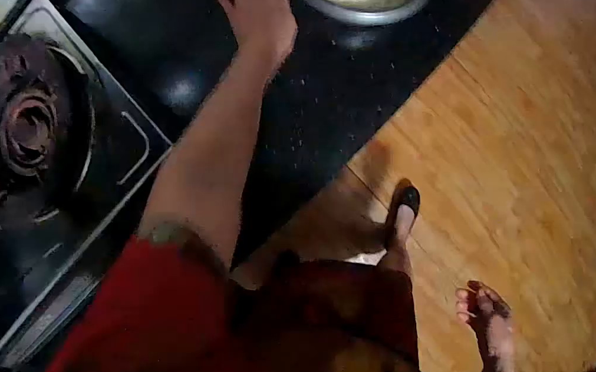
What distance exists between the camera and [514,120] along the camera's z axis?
1.23 m

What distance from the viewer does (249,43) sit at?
40.1cm

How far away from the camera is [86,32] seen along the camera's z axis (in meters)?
0.46

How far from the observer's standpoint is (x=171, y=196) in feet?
0.88

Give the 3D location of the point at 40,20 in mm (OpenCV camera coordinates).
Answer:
(-332, -217, 351)

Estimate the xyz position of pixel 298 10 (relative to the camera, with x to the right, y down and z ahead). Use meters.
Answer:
(0.007, -0.234, 0.447)

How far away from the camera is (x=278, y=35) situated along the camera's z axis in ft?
1.33

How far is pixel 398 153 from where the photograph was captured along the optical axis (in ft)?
4.00

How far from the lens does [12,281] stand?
370mm

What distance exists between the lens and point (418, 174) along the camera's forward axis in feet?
4.04

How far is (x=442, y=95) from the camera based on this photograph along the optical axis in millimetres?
1218
